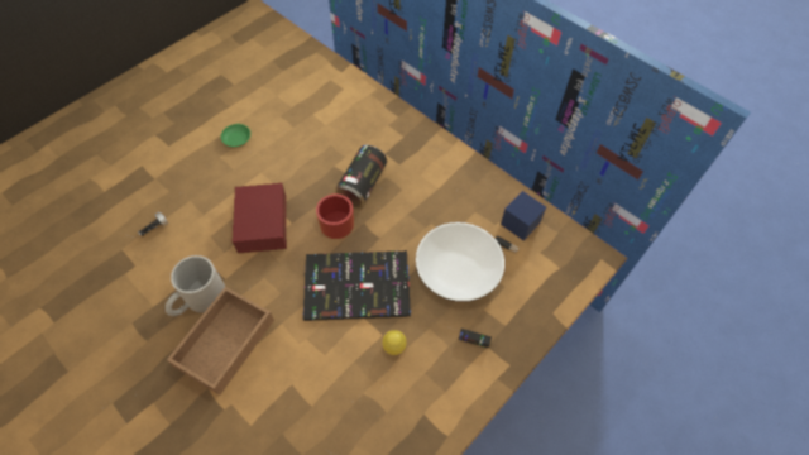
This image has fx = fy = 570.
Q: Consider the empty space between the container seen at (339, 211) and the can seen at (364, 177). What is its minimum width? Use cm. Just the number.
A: 1.3
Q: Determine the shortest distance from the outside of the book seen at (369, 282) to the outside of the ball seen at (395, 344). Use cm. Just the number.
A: 3.7
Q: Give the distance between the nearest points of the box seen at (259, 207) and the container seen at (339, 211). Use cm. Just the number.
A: 6.6
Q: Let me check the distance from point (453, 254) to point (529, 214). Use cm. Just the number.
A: 16.7
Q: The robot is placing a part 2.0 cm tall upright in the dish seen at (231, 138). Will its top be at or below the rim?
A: nope
